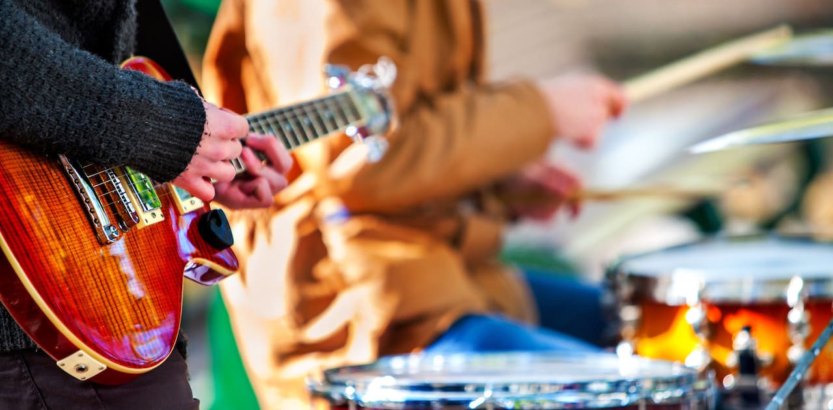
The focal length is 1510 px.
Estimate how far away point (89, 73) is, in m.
1.28
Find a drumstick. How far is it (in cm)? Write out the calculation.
Location: (614, 194)
Edge pixels: (499, 196), (720, 191)
Span in the image = sqrt((720 - 499)^2 + (196 - 191)^2) = 221 px
Physical span ≈ 35.6 cm
Distance = focal length * physical span / span in the image = 1510 * 35.6 / 221 = 243.2 cm
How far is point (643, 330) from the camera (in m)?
2.12
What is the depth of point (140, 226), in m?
1.35
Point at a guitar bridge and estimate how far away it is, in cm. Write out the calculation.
Location: (91, 204)
Edge pixels: (62, 155), (112, 241)
Span in the image = sqrt((112 - 62)^2 + (241 - 155)^2) = 99 px
Physical span ≈ 8.7 cm
Distance = focal length * physical span / span in the image = 1510 * 8.7 / 99 = 132.7 cm
